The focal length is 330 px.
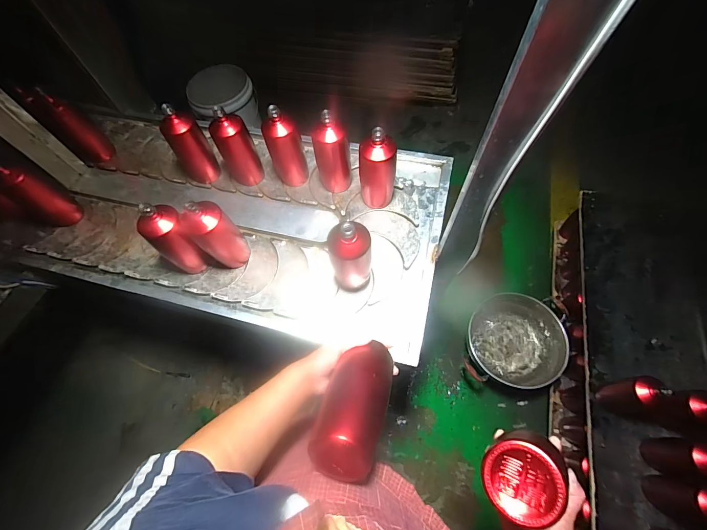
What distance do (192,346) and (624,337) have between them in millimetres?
1588

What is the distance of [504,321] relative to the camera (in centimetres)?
127.6

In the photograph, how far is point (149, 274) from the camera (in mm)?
778

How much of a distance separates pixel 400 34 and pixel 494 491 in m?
1.920

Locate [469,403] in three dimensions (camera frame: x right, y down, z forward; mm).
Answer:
(445, 533, 1249)

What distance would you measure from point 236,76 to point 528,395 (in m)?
1.846

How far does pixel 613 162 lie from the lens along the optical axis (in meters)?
1.427

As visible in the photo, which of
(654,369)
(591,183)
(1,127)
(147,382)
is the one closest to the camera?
(1,127)

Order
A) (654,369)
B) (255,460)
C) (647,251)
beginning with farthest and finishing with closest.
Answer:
(647,251) > (654,369) > (255,460)

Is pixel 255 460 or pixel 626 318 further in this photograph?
pixel 626 318

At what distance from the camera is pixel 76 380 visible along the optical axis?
4.646ft

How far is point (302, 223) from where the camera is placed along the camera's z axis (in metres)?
0.798

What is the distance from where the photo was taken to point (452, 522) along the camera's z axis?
1.084 m

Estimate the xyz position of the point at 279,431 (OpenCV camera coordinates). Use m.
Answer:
(-0.096, 0.215, 0.421)

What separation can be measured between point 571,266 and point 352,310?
41.29 inches

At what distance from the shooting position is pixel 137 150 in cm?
96.5

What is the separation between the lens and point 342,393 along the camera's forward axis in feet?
1.384

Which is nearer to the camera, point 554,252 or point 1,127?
point 1,127

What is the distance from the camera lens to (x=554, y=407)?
1.137 m

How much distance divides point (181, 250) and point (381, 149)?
1.589 feet

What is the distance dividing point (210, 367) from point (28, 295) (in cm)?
68.3

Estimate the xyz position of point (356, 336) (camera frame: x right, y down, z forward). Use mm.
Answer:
(7, 152, 691)

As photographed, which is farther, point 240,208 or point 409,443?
point 409,443
